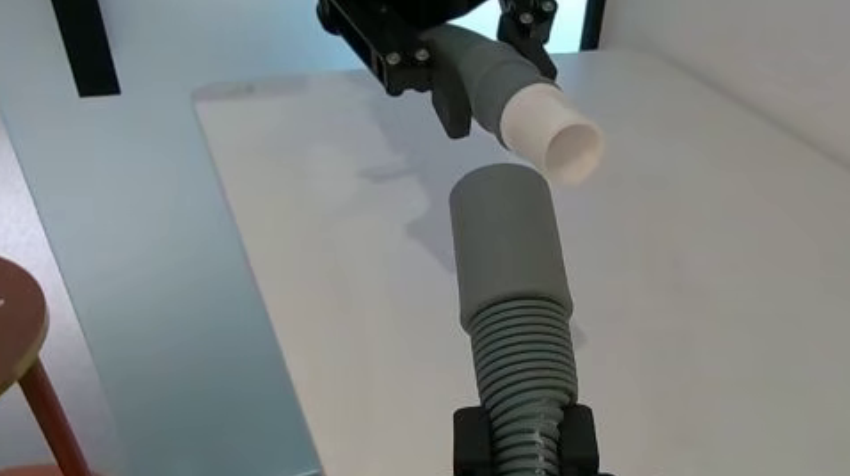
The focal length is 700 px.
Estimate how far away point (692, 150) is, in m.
0.653
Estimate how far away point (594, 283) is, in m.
0.476
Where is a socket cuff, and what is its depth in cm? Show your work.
Position in the image: (507, 238)
Endpoints: (456, 252), (557, 234)
Apparent span = √((557 - 456)² + (252 - 234)²) = 103 px
True span ≈ 2.8 cm
Depth = focal length · true span / apparent span = 700 · 2.8 / 103 = 19.0 cm
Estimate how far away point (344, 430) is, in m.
0.347
